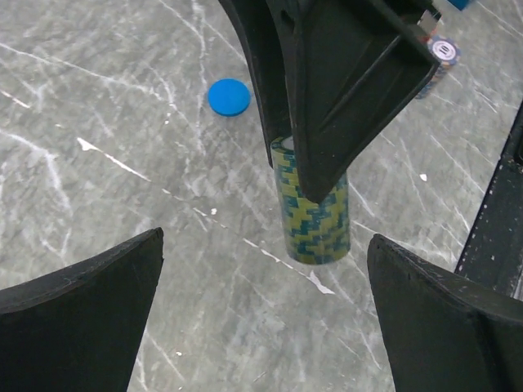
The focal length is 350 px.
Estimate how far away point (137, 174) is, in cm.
38.4
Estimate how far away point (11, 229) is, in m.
0.353
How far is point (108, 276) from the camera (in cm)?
10.2
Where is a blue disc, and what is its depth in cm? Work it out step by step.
Location: (227, 94)
Edges: (214, 83), (243, 111)
Size in pixels = sqrt((243 - 214)**2 + (111 - 83)**2) = 40 px
Physical size ~ 5.1 cm
Depth = focal length * physical size / size in pixels = 350 * 5.1 / 40 = 44.6 cm
